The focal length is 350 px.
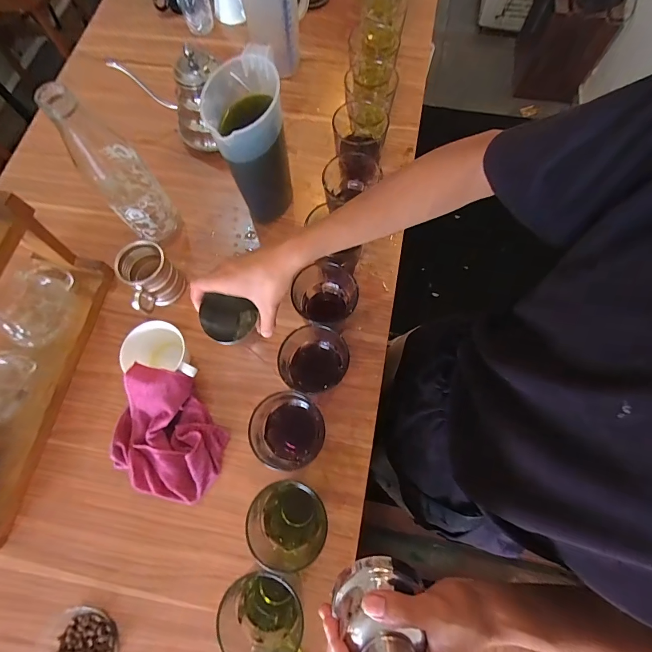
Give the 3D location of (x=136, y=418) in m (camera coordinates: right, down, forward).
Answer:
(-0.277, 0.136, 0.516)

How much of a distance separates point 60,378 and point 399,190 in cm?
55.4

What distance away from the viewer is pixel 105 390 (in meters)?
0.557

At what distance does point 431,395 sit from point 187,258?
47.8 cm

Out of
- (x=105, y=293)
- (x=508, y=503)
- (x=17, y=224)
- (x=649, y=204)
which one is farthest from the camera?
(x=105, y=293)

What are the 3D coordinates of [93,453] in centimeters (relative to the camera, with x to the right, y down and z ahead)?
(-35.2, 19.4, 53.3)

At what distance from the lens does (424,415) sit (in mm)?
491

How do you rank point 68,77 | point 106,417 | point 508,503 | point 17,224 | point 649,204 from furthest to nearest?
point 68,77, point 106,417, point 17,224, point 508,503, point 649,204

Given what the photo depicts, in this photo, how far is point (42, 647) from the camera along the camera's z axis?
17.99 inches

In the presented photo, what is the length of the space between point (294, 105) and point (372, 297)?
46.0 centimetres

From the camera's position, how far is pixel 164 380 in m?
0.497

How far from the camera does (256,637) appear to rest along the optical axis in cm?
39.5

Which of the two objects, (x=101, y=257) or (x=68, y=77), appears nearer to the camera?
(x=101, y=257)

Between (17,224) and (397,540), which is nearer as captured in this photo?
(17,224)

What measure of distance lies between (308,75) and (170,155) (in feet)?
1.119

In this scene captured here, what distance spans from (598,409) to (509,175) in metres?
0.239

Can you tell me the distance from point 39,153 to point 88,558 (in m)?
0.748

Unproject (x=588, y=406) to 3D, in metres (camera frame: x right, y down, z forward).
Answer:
(0.164, 0.050, 0.220)

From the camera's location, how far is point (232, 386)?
1.813 feet

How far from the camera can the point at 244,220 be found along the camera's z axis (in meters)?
0.638

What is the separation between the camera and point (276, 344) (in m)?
0.579

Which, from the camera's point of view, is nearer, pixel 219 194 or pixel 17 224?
pixel 17 224

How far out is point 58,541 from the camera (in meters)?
0.496
